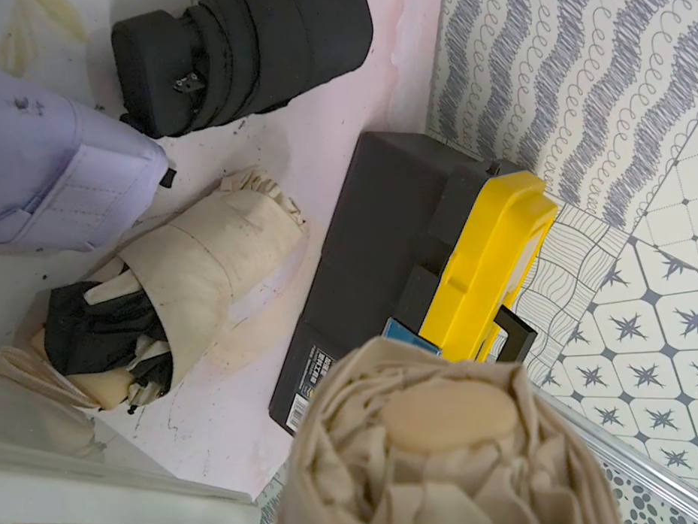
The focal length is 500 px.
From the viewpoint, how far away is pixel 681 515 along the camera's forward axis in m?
0.736

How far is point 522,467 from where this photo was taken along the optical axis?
2.67 inches

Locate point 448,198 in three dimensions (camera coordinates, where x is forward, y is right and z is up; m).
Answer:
(0.418, 0.086, 0.051)

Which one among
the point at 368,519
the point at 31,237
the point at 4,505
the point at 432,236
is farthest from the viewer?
the point at 432,236

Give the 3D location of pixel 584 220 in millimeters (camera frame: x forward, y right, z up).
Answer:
(570, 286, 47)

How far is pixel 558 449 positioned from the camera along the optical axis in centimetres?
7.0

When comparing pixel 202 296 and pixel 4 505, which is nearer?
pixel 4 505

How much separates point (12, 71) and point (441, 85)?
1.486 feet

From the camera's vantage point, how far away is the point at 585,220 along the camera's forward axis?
568 millimetres

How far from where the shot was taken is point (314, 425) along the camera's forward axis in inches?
2.95

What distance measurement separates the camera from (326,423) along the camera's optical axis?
0.248ft

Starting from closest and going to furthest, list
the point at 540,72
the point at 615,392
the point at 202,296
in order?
the point at 202,296 → the point at 540,72 → the point at 615,392

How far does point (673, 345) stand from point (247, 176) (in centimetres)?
56.1

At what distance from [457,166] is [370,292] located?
142 mm

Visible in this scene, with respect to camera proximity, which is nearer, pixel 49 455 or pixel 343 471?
pixel 343 471

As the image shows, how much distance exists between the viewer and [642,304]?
1.924 feet

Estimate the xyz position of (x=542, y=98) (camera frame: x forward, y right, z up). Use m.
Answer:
(0.512, 0.209, 0.163)

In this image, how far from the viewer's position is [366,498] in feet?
0.220

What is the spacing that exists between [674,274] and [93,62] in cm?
57.0

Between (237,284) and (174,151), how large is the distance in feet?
0.266

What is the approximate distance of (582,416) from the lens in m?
0.805

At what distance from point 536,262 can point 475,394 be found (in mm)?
637

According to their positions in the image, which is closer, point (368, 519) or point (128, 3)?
point (368, 519)
